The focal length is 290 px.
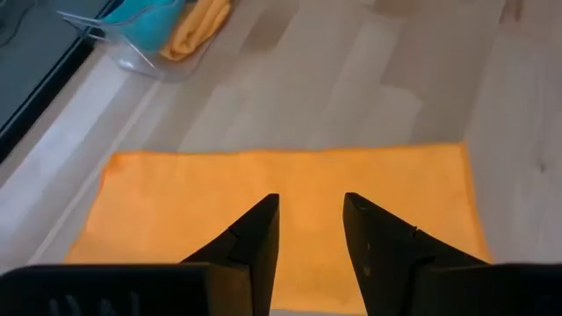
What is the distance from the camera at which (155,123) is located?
356 mm

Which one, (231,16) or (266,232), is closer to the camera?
(266,232)

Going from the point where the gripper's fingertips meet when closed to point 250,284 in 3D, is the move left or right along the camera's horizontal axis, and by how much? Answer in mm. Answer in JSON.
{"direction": "left", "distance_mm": 18}

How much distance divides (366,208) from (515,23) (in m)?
0.36

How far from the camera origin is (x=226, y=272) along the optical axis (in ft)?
0.16

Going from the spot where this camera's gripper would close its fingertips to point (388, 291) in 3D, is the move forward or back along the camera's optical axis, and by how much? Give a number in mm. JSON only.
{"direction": "back", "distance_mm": 40}

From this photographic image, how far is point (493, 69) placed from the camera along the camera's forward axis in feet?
0.97

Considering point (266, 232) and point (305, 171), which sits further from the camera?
point (305, 171)

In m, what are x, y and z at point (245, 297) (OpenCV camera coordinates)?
(-0.008, 0.029, 0.060)

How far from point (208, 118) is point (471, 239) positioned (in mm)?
293

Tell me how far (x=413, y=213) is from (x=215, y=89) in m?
0.27

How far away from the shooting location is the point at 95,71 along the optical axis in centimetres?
41.9

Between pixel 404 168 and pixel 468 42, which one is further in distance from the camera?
pixel 468 42

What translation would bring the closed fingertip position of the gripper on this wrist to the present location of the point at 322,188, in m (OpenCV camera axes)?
(0.028, 0.008, 0.165)

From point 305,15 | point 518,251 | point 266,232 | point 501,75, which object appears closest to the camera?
point 266,232

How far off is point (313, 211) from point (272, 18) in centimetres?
27.5

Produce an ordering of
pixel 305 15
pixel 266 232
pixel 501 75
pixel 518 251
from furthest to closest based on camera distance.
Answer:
pixel 305 15 → pixel 501 75 → pixel 518 251 → pixel 266 232

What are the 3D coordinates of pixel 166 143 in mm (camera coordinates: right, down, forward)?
(-140, -20, 340)

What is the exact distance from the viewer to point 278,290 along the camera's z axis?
24.2 centimetres

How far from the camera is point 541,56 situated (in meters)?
0.29

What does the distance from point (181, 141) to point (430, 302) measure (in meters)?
0.32

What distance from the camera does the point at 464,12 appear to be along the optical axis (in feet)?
1.09

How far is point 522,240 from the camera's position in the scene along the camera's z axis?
229 mm

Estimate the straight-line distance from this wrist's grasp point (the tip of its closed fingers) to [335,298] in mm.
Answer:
157

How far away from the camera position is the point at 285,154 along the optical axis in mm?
298

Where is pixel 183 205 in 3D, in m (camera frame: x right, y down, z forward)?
(-0.106, 0.048, 0.302)

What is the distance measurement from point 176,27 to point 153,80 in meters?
0.08
